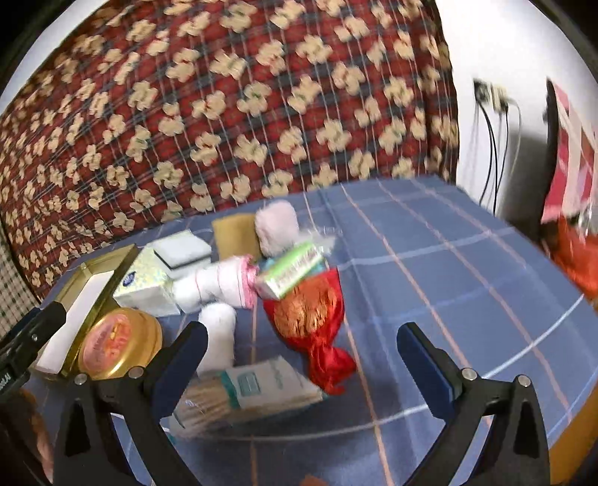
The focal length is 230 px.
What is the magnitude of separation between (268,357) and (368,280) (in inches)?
5.30

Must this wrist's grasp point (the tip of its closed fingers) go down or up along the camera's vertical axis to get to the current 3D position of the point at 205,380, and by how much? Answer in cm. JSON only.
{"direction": "down", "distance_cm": 5.1}

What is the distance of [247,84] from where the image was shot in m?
0.354

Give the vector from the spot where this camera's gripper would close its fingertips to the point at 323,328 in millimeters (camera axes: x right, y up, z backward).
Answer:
(16, -20, -47)

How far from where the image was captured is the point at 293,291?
208 mm

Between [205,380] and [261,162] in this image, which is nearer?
[205,380]

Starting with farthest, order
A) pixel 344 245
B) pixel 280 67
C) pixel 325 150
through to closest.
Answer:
pixel 325 150 > pixel 280 67 > pixel 344 245

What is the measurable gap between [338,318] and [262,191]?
40.0 centimetres

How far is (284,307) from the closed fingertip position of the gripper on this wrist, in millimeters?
70

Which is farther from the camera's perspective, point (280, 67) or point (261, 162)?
point (261, 162)

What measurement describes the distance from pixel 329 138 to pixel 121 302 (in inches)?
19.13

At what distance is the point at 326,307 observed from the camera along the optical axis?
7.43 inches

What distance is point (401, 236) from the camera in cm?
30.7

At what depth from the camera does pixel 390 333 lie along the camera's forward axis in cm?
18.6

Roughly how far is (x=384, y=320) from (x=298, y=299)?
0.274 feet

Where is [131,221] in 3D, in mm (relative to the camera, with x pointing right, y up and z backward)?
(-447, 94, -477)

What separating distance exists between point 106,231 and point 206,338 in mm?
644

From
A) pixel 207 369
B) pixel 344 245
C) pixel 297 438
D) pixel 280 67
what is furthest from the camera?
pixel 280 67

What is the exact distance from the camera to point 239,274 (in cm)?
22.4

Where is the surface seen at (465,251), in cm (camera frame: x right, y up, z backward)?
(22.2, 0.8, -25.4)

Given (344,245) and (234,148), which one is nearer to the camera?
(344,245)

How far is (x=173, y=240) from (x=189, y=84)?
349mm

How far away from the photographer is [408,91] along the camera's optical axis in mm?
382

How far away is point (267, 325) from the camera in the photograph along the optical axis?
21.8cm

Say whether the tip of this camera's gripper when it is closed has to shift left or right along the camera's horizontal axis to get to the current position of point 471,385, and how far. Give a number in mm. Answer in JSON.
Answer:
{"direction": "right", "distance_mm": 57}

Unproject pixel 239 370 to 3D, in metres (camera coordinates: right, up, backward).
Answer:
(-0.042, -0.078, -0.140)

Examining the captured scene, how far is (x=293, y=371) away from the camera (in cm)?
14.1
